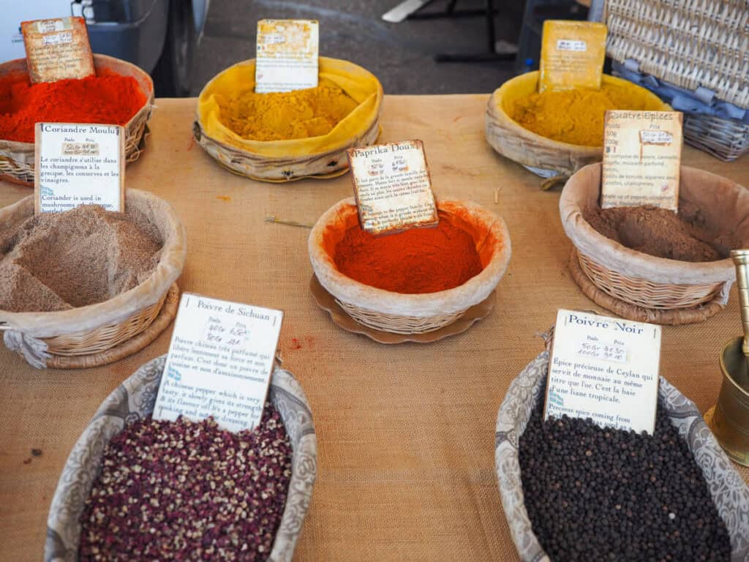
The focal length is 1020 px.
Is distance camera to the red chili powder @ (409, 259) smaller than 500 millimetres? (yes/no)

No.

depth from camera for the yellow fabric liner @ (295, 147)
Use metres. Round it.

Seen from the camera, the yellow fabric liner @ (295, 147) lies at a depth of 1.44 metres.

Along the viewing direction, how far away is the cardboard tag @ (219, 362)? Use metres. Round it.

The estimated depth of the cardboard tag @ (219, 362) from the camera is 1.06 metres.

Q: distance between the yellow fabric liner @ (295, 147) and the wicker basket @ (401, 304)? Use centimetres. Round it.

The vector from the yellow fabric liner @ (295, 147) to the wicker basket @ (401, 304) has a length of 39 centimetres.

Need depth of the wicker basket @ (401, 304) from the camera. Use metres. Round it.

The wicker basket @ (401, 304) lies at roughly 1.14 metres from the camera.

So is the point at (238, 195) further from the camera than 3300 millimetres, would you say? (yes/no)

No.

